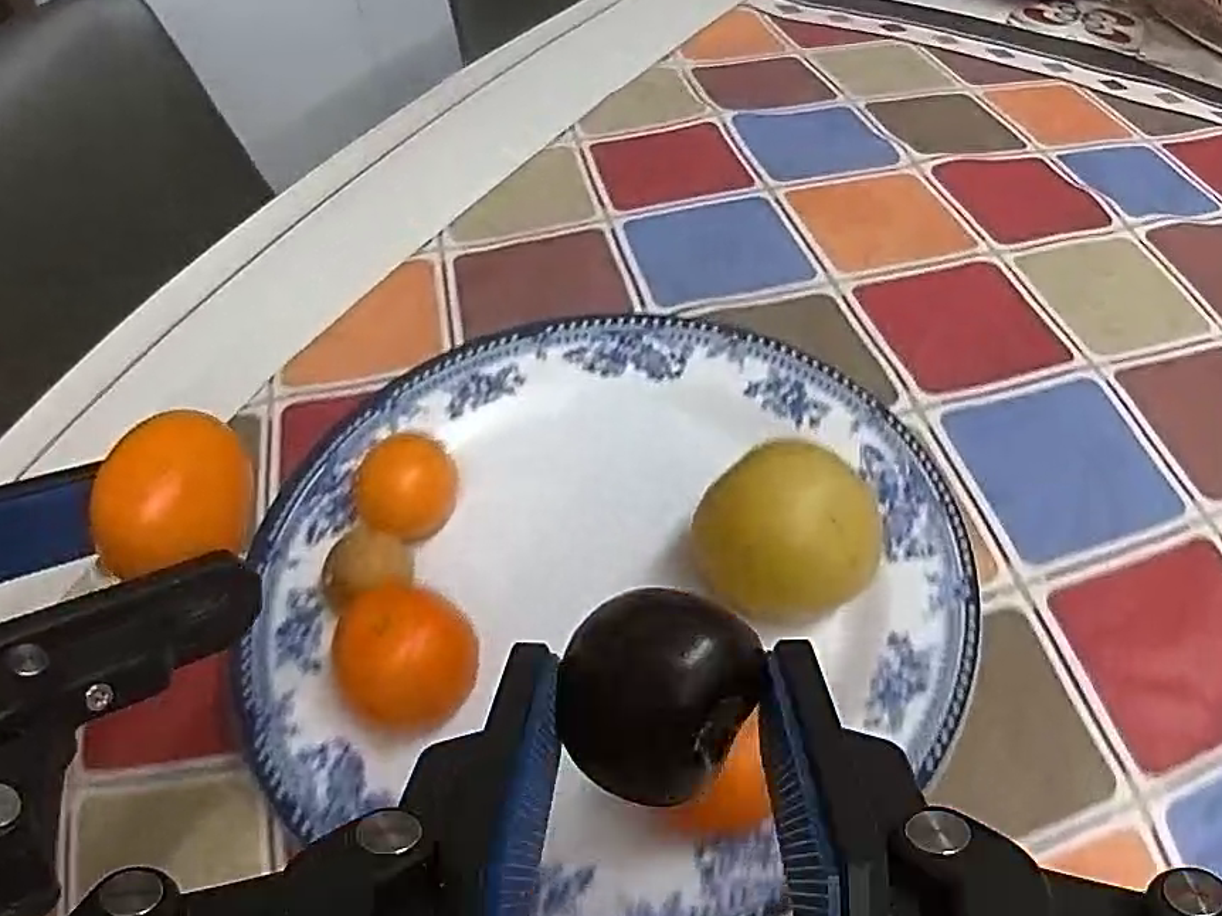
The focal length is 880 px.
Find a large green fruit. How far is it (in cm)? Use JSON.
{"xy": [784, 529], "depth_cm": 21.7}
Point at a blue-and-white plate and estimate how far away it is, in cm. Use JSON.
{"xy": [587, 438], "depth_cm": 29.2}
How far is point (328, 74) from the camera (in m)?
0.961
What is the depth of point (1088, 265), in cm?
34.3
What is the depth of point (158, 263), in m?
0.678
